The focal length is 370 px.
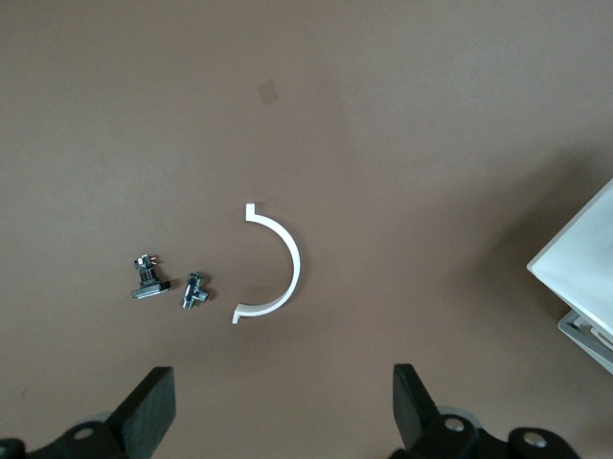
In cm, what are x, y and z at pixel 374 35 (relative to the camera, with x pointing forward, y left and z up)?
(51.8, -9.2, 27.9)

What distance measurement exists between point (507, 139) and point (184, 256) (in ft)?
1.706

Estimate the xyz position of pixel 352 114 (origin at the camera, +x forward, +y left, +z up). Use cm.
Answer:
(54.0, -6.3, 17.4)

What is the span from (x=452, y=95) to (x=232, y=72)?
320 mm

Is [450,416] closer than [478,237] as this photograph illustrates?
Yes

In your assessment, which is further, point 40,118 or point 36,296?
point 36,296

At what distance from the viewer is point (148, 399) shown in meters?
0.126

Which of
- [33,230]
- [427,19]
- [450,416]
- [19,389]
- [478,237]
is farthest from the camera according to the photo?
[19,389]

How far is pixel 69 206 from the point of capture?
59.8cm

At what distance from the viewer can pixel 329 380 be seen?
2.023 feet

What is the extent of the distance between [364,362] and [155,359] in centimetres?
35.6

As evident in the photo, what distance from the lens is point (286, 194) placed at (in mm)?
568

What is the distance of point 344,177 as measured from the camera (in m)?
0.557

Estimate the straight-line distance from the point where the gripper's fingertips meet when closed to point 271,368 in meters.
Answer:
0.488

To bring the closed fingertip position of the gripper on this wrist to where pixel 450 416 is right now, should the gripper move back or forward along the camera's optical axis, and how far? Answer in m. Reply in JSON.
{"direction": "back", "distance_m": 0.054}

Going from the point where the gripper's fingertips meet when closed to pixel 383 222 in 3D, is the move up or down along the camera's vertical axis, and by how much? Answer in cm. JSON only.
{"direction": "up", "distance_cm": 7.9}

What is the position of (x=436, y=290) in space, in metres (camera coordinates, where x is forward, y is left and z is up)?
(0.576, -0.197, -0.088)

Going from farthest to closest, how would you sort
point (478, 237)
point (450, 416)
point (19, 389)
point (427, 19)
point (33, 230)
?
point (19, 389), point (33, 230), point (478, 237), point (427, 19), point (450, 416)

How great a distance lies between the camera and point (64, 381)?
65.7cm

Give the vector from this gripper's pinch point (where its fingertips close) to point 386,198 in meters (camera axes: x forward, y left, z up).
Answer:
(0.393, -0.126, 0.115)

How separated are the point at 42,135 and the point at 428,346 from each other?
2.294 ft

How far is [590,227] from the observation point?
0.416 m

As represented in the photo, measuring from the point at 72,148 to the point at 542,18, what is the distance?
2.336ft

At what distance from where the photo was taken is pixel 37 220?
1.991ft

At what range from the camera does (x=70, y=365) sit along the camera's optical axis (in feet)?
2.136

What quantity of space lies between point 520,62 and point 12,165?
2.578 feet

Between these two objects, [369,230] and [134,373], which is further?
[134,373]
